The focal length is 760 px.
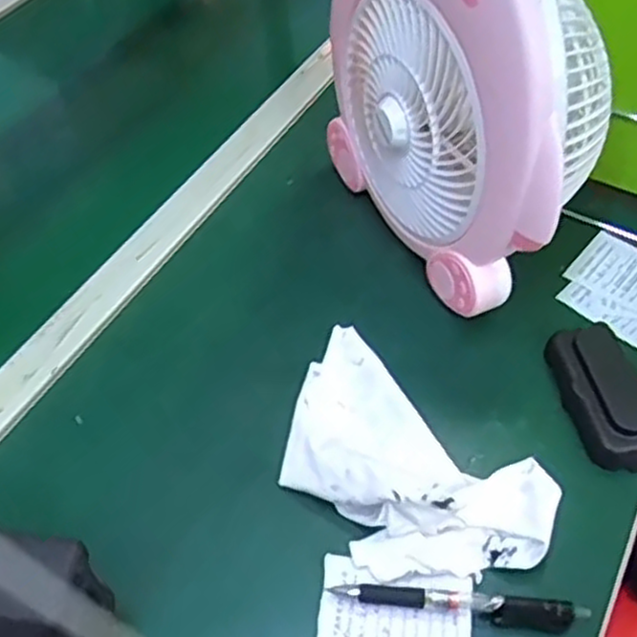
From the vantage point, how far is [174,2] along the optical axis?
4.935ft

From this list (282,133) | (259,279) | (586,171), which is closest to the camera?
(586,171)

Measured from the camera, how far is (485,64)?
0.448m

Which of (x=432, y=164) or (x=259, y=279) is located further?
(x=259, y=279)

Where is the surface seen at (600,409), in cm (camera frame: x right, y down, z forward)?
(18.3, 5.9, 49.4)

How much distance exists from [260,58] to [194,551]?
4.025ft

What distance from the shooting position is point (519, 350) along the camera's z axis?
564 millimetres

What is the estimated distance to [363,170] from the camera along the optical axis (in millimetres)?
631

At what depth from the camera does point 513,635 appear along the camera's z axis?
1.414 feet

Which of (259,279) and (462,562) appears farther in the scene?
(259,279)

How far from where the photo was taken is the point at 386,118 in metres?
0.544

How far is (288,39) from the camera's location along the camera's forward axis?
4.801 feet

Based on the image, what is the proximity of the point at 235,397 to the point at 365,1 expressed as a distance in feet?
0.977

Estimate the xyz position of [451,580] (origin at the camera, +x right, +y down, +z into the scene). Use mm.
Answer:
(79, 154, 448)

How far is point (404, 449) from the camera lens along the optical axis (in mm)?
493

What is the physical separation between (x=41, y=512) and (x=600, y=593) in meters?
0.346

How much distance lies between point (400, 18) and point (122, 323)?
1.003 ft

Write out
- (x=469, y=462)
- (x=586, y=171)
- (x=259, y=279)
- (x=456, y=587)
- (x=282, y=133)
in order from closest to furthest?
(x=456, y=587) < (x=469, y=462) < (x=586, y=171) < (x=259, y=279) < (x=282, y=133)

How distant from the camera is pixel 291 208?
66.1 centimetres

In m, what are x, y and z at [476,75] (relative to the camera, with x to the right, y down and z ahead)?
(0.096, -0.148, 0.459)

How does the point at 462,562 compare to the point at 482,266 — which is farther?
the point at 482,266

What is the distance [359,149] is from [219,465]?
0.917ft

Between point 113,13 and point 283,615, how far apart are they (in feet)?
3.753
